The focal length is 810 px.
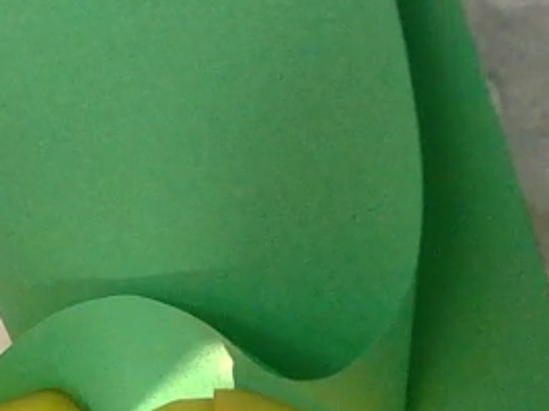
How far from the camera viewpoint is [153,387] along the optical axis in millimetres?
105

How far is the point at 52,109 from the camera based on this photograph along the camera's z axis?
0.10 metres

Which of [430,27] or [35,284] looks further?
[35,284]

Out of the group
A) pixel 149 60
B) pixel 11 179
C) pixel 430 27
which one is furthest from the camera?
pixel 11 179

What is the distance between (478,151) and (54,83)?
0.187 ft

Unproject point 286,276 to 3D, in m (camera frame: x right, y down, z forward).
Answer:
(0.001, 0.007, 0.081)

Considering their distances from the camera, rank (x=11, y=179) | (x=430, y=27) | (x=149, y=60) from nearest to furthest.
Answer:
1. (x=430, y=27)
2. (x=149, y=60)
3. (x=11, y=179)

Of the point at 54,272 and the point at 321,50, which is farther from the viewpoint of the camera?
the point at 54,272

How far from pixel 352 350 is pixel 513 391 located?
0.02 meters

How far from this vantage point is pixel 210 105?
7.9 cm

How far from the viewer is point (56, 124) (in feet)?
0.33

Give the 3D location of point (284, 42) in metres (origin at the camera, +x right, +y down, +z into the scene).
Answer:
(0.001, -0.014, 0.069)

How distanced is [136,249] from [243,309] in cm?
1.8

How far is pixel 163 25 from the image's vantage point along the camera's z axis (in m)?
0.08

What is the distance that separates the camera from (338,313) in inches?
3.05

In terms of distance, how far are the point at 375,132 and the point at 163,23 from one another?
0.03 m

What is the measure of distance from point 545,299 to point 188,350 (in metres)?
0.05

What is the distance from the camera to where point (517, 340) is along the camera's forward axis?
0.06 metres

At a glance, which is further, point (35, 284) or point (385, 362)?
point (35, 284)

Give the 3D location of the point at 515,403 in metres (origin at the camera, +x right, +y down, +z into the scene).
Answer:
(0.019, 0.016, 0.067)

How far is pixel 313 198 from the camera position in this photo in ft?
0.24

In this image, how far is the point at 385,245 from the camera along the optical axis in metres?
0.07
